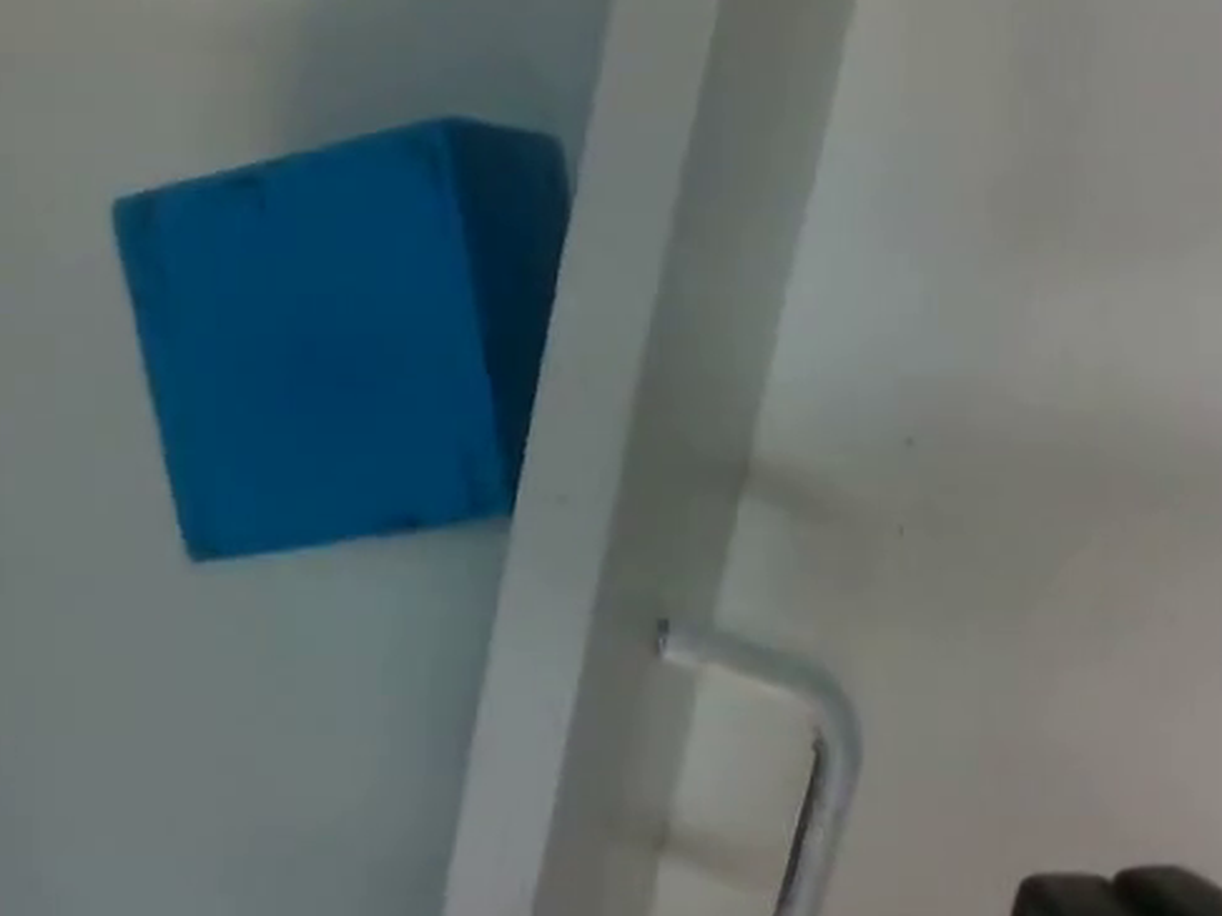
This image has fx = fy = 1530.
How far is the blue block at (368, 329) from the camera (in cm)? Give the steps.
Real size ≈ 4.9 cm
Opposite edges: (329, 147), (412, 530)
Size in pixels = √((412 − 329)² + (530 − 147)²) = 392 px
Depth = focal length × real size / size in pixels = 1530 × 4.9 / 392 = 19.1 cm
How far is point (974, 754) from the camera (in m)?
0.226
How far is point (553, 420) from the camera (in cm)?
17.2
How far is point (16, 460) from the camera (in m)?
0.282
